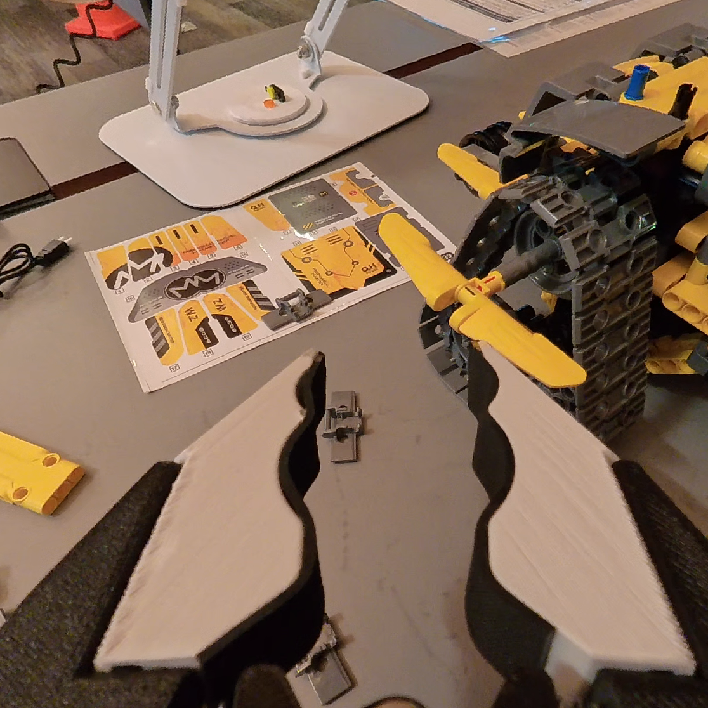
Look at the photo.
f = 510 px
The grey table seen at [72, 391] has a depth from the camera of 26.2 cm.
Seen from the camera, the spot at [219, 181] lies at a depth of 37.7 cm.
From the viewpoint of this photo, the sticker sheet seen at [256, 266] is 31.6 cm away.
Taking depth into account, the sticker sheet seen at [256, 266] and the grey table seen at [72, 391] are 11.9 cm apart.
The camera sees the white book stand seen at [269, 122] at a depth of 41.4 cm.
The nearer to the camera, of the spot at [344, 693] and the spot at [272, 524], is the spot at [272, 524].
